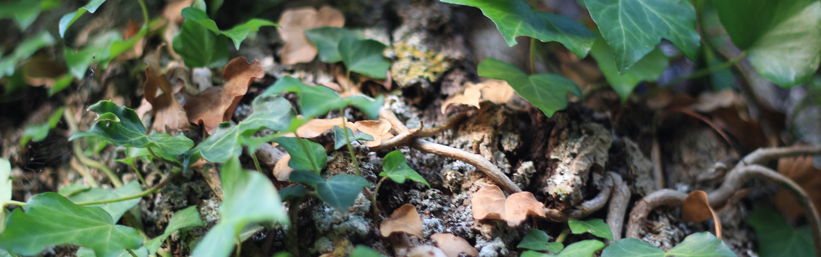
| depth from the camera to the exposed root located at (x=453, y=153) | 0.260 m |
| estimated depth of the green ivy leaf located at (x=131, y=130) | 0.238 m |
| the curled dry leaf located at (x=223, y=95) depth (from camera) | 0.273 m |
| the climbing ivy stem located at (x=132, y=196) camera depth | 0.261 m |
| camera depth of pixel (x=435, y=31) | 0.338 m |
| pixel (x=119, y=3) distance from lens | 0.371 m |
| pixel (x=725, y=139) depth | 0.345 m |
